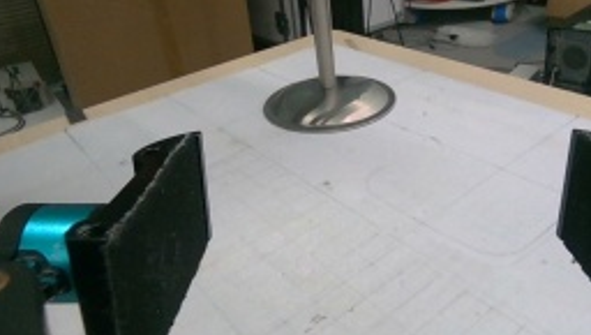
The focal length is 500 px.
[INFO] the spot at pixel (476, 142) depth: 45.4 cm
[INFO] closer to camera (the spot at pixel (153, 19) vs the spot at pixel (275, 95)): the spot at pixel (275, 95)
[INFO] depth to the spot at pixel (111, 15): 183.1 cm
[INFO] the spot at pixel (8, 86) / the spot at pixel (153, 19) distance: 69.5 cm
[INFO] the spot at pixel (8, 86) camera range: 210.3 cm
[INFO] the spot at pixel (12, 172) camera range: 51.4 cm
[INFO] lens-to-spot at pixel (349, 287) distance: 32.1 cm
